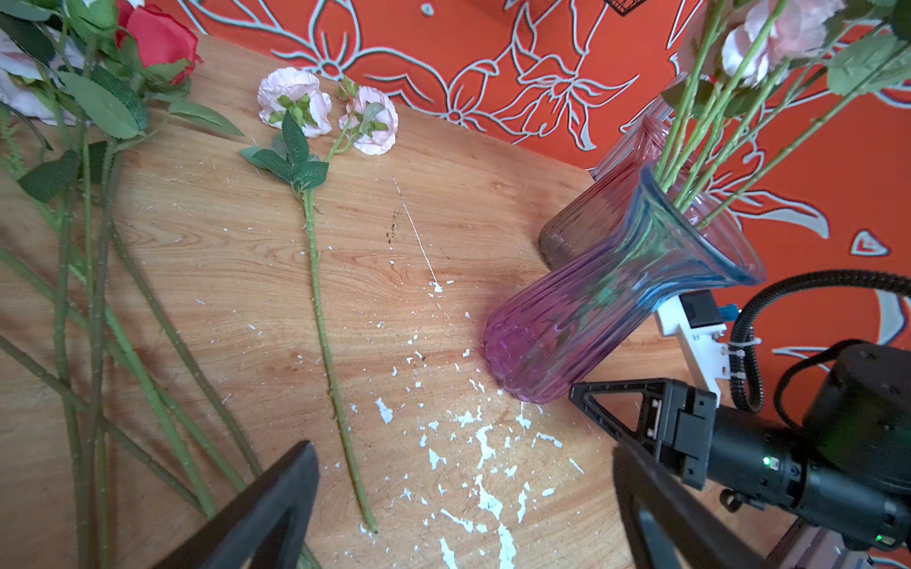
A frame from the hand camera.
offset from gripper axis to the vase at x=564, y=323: 8.6cm right and 6.4cm down
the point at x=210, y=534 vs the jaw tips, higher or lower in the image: lower
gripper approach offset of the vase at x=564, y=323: 15.7cm
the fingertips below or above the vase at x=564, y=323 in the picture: below
